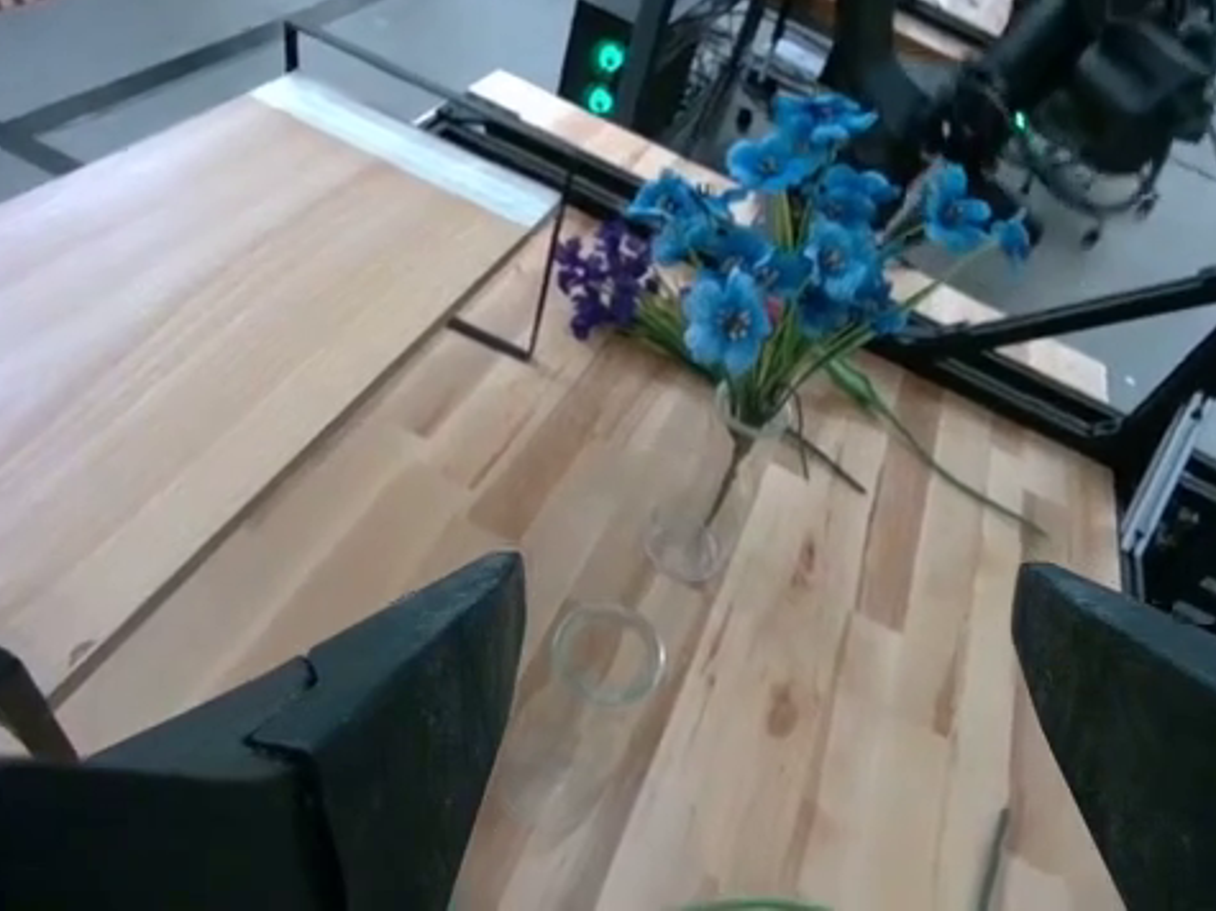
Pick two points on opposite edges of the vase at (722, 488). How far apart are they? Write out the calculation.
Real size ~ 5.6 cm
Edges: (683, 472), (752, 501)
Size in pixels = sqrt((752 - 683)**2 + (501 - 472)**2) = 75 px
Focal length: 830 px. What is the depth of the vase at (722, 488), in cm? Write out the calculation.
Distance from the camera = focal length * real size / size in pixels = 830 * 5.6 / 75 = 62.0 cm
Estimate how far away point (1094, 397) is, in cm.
85.8
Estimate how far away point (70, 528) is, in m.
0.298
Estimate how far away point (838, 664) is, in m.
0.553
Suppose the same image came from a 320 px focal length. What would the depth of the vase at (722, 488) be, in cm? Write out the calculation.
Distance from the camera = focal length * real size / size in pixels = 320 * 5.6 / 75 = 23.9 cm
